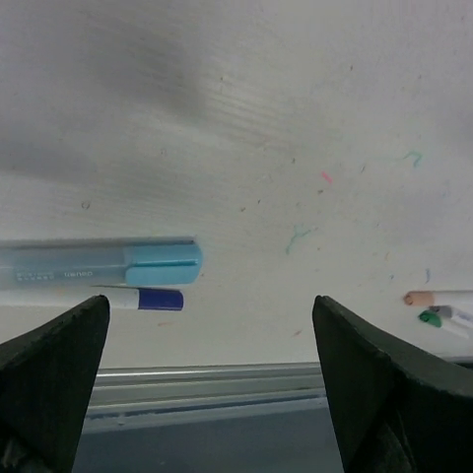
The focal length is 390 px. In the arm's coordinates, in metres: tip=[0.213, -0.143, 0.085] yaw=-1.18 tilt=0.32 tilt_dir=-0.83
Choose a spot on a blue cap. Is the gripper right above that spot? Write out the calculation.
Blue cap: at (159, 265)
Going straight down, the gripper lands at: (176, 190)
Gap right in the picture ~ -0.016 m
Gap up in the picture ~ -0.038 m
Picture right, in the arm's axes = (cos(yaw), sin(yaw)) = (cos(-1.18), sin(-1.18)) = (0.381, -0.925)
Picture up, in the arm's axes = (-sin(yaw), cos(yaw)) = (0.925, 0.381)
Move = gap right * picture right + gap up * picture up = -0.016 * (0.381, -0.925) + (-0.038) * (0.925, 0.381) = (-0.041, 0.000) m
New position = tip + move = (0.213, -0.143) + (-0.041, 0.000) = (0.172, -0.143) m
Length of the move = sqrt((-0.041)**2 + 0.000**2) = 0.041 m
Lined up (within 0.02 m)? 0.041 >= 0.02, so no
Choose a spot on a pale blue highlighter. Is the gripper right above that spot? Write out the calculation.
Pale blue highlighter: at (135, 265)
Going straight down, the gripper lands at: (176, 190)
Gap right in the picture ~ -0.028 m
Gap up in the picture ~ -0.034 m
Picture right, in the arm's axes = (cos(yaw), sin(yaw)) = (cos(-1.18), sin(-1.18)) = (0.381, -0.925)
Picture up, in the arm's axes = (-sin(yaw), cos(yaw)) = (0.925, 0.381)
Move = gap right * picture right + gap up * picture up = -0.028 * (0.381, -0.925) + (-0.034) * (0.925, 0.381) = (-0.042, 0.013) m
New position = tip + move = (0.213, -0.143) + (-0.042, 0.013) = (0.171, -0.130) m
Length of the move = sqrt((-0.042)**2 + 0.013**2) = 0.044 m
Lined up (within 0.02 m)? 0.044 >= 0.02, so no
